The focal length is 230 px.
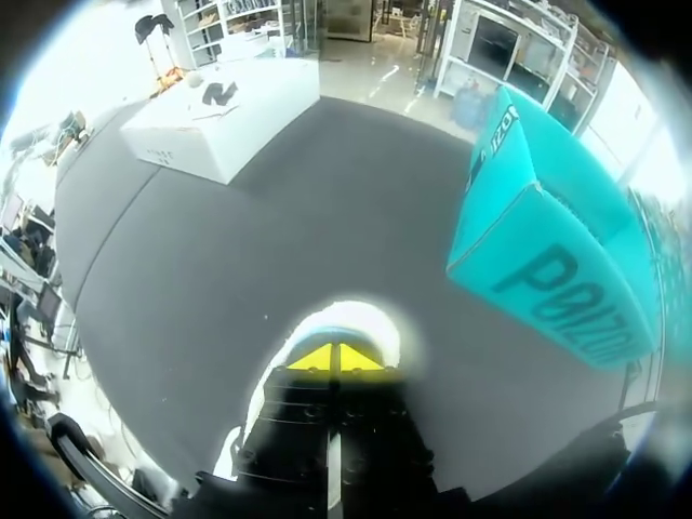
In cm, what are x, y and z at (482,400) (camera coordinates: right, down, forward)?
(15.9, 15.3, 18.0)

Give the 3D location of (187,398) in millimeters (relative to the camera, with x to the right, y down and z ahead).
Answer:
(-169, 152, 178)

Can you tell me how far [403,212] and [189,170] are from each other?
13.52 inches

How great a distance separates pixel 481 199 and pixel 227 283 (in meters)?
0.29

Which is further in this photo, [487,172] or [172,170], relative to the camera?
[172,170]

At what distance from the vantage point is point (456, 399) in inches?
7.23

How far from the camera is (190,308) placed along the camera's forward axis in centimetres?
22.1

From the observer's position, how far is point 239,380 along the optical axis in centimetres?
19.3

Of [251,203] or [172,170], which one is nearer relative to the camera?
[251,203]

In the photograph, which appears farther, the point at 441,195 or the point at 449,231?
the point at 441,195

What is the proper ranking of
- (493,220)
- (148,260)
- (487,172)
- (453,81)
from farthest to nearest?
(453,81), (148,260), (487,172), (493,220)

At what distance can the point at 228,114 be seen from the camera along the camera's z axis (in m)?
0.23

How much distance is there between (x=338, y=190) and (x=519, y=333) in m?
0.30

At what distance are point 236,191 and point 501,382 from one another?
0.42 meters

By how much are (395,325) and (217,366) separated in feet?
0.62

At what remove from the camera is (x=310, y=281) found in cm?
23.6

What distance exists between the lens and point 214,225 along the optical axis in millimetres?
266

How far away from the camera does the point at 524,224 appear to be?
12.4cm

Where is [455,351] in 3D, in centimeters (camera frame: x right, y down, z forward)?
(12.3, 9.5, 20.5)

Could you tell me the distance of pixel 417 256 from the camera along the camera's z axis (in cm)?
24.8

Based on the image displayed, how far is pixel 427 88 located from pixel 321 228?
289.7 cm

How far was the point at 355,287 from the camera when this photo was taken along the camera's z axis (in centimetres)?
23.4

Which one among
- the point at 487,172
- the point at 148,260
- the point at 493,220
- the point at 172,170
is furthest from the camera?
the point at 172,170
